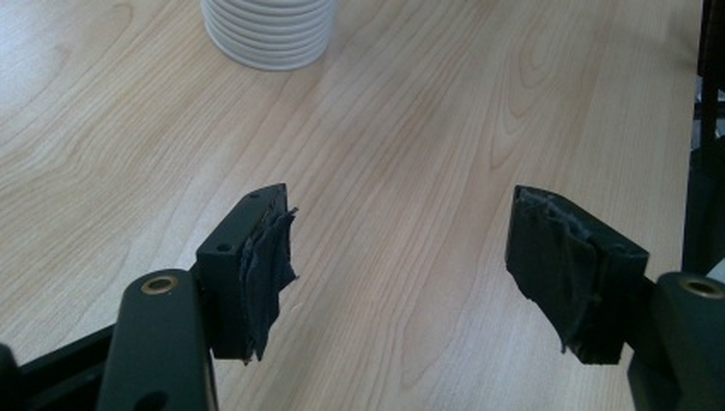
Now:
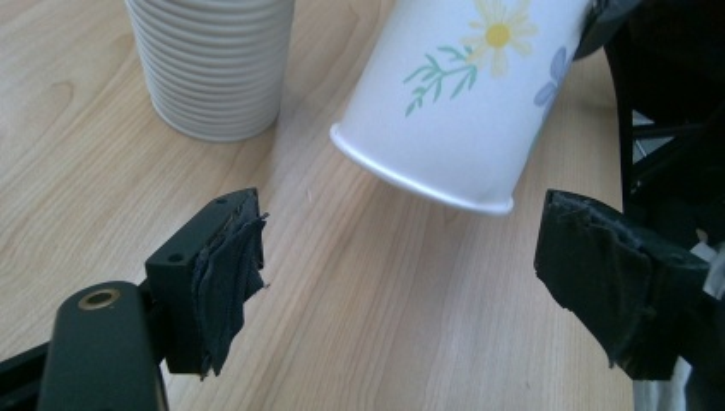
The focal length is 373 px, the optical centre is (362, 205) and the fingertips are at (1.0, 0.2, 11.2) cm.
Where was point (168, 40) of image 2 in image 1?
out of view
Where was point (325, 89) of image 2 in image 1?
[376, 26]
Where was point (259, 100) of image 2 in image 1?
[308, 35]
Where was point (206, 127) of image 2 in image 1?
[256, 56]
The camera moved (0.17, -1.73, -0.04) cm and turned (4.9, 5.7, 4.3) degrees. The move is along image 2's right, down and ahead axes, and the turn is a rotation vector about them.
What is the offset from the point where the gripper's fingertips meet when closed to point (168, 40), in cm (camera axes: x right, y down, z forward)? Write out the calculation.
Match in image 1: out of view, so can't triangulate
Depth by eye ≈ 15.3 cm
Right of the camera ≈ -8.1 cm
Down from the camera ≈ -6.9 cm
Offset = (right, down, depth) - fingertips = (-8.1, -6.9, 15.3) - (1.0, 0.2, 11.2) = (-9.1, -7.1, 4.1) cm
Is that point where the fingertips would close? no
